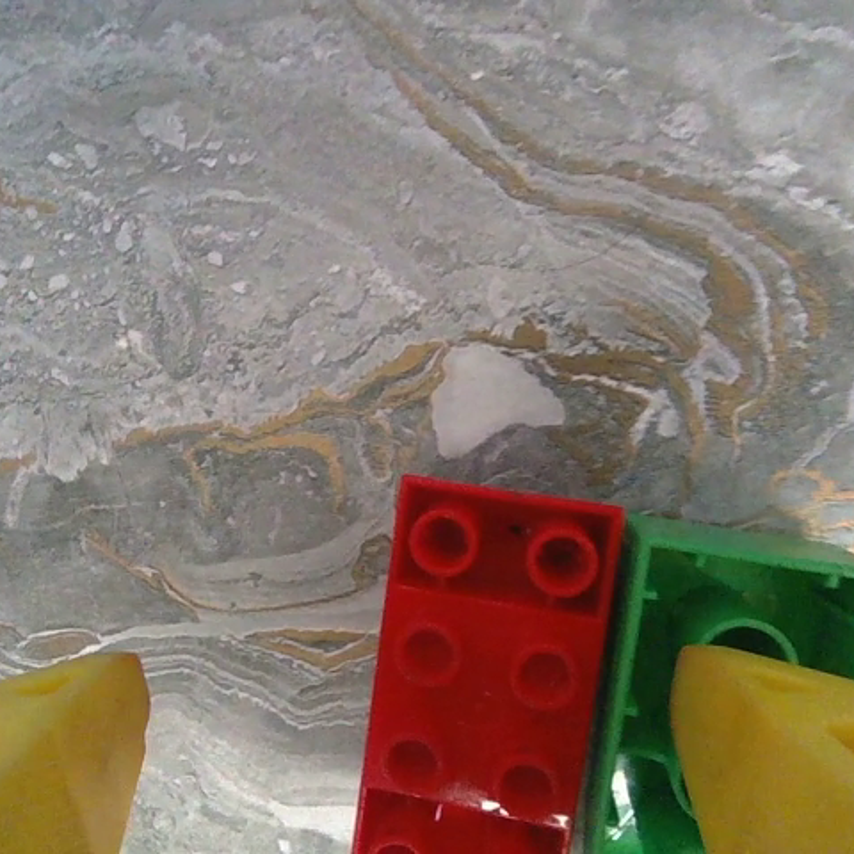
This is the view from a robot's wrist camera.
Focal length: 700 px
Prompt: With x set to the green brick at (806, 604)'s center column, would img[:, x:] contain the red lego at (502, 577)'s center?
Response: No.

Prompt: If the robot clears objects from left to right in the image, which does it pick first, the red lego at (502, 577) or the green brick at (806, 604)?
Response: The red lego.

